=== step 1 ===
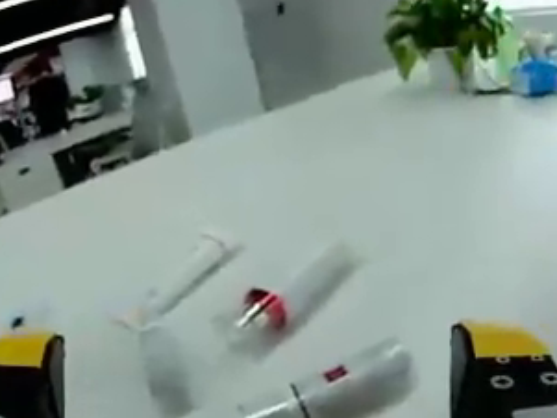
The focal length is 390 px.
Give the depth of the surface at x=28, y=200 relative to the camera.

200.9cm.

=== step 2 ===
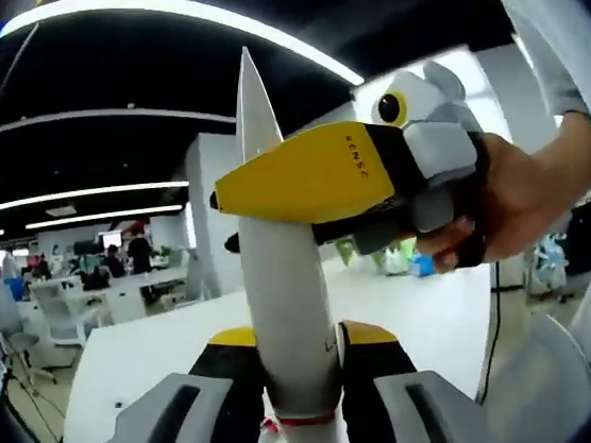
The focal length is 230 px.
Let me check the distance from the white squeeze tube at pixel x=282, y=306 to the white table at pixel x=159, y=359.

66.9cm.

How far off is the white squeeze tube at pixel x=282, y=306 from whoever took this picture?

7.0cm.

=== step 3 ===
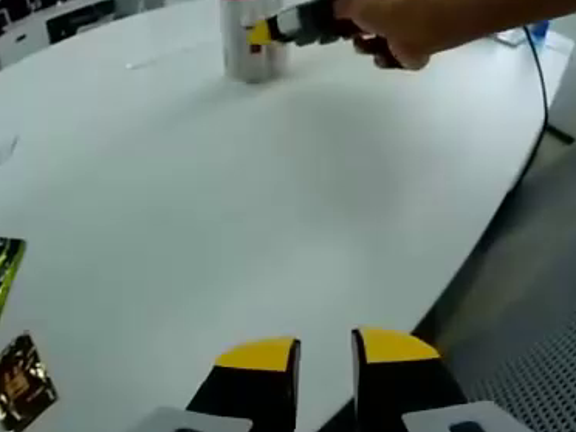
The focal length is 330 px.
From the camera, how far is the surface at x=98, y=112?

38.3cm.

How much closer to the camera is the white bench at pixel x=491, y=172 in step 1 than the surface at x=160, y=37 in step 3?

11.2cm.

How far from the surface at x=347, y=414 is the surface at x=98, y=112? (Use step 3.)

44.5cm.

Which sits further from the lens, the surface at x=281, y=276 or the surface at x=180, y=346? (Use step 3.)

The surface at x=281, y=276.

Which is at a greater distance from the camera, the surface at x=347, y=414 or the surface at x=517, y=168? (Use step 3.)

The surface at x=517, y=168.

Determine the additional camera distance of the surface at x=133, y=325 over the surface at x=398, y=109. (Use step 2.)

60.0cm.

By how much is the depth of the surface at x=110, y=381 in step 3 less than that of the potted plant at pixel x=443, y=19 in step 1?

75.5cm.

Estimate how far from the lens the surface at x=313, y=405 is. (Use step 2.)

6.7cm.

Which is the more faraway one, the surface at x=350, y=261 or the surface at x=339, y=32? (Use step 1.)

The surface at x=339, y=32.

